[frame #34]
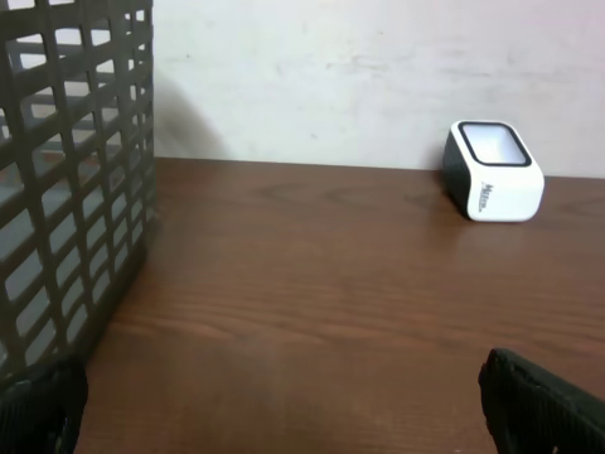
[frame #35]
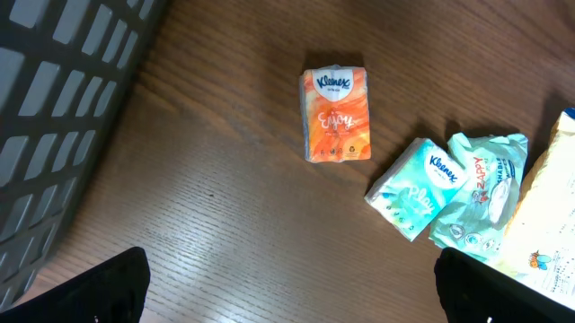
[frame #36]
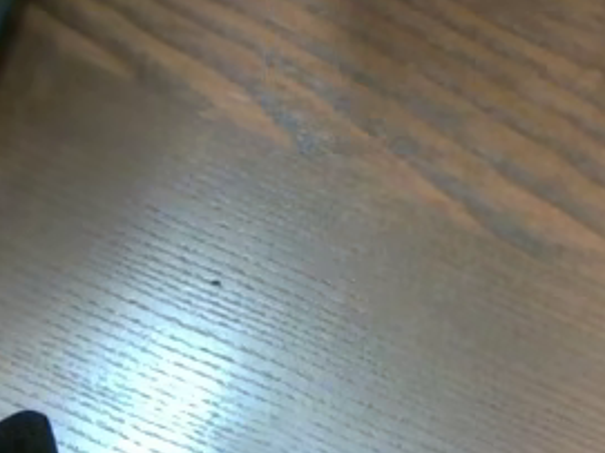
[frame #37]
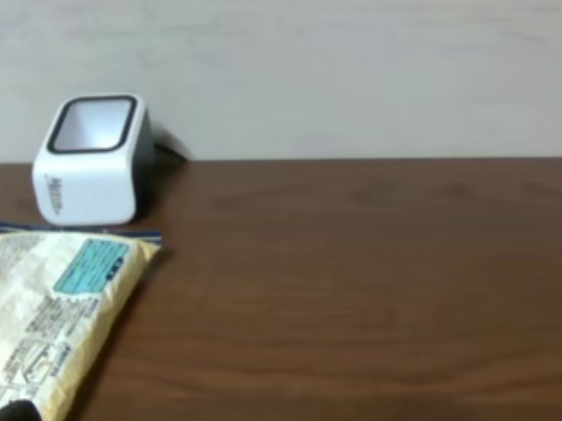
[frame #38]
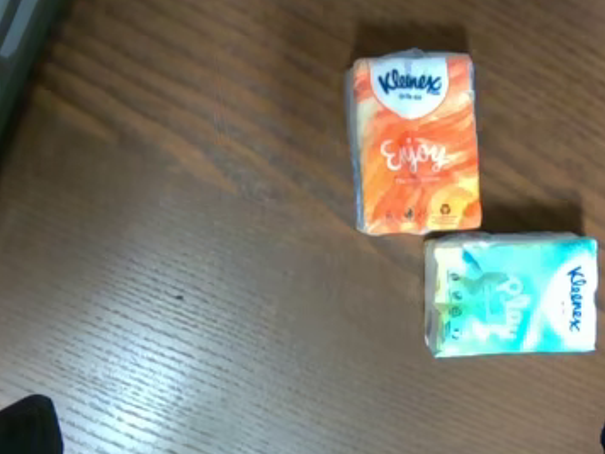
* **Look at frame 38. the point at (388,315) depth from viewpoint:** 26 cm.
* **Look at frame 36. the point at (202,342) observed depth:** 27 cm.
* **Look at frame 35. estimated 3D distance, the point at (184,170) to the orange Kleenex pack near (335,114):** 14 cm.
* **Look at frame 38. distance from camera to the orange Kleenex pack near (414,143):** 23 cm.
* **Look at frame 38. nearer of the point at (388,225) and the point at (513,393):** The point at (388,225).
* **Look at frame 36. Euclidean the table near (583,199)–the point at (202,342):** 15 cm.
